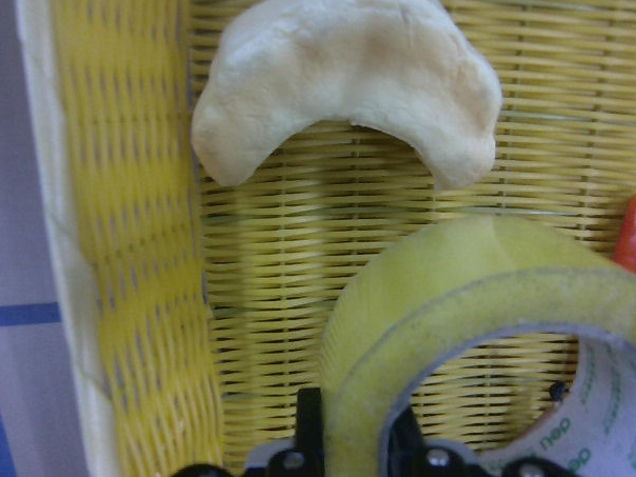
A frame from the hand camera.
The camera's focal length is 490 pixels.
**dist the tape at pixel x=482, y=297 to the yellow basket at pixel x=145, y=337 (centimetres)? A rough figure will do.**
12 centimetres.

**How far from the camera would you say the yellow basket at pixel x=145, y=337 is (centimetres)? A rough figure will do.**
18 centimetres.

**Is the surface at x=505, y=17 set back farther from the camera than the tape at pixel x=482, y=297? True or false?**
True.

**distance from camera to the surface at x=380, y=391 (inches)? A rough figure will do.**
5 inches.

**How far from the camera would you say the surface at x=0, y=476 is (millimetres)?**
243 millimetres.

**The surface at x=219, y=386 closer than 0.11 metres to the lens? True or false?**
False.

